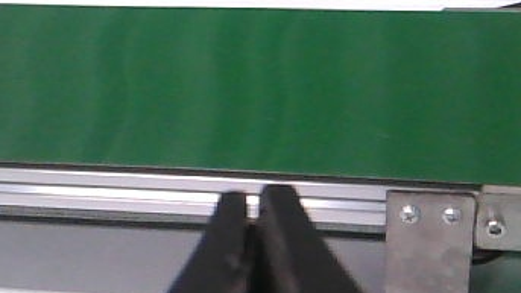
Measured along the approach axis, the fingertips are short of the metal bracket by 15.3 centimetres.
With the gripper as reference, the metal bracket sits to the right.
